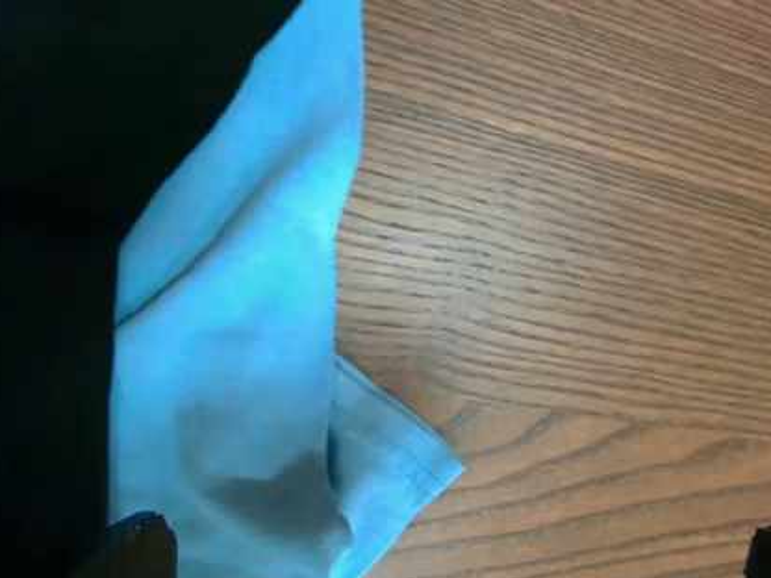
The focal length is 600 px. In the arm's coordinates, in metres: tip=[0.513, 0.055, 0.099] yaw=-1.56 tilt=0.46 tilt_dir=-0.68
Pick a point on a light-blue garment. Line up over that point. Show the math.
Light-blue garment: at (286, 464)
Going straight down, the gripper lands at: (367, 410)
Offset right in the image: about -0.024 m
Offset up in the image: about -0.013 m
Image right, in the arm's axes = (cos(yaw), sin(yaw)) = (cos(-1.56), sin(-1.56)) = (0.011, -1.000)
Image up, in the arm's axes = (-sin(yaw), cos(yaw)) = (1.000, 0.011)
Move = offset right * image right + offset up * image up = -0.024 * (0.011, -1.000) + (-0.013) * (1.000, 0.011) = (-0.013, 0.024) m
Target = tip + move = (0.513, 0.055) + (-0.013, 0.024) = (0.500, 0.079) m
Distance to move = sqrt((-0.013)^2 + 0.024^2) = 0.027 m
Lined up to begin with (within 0.02 m)? 0.027 >= 0.02, so no
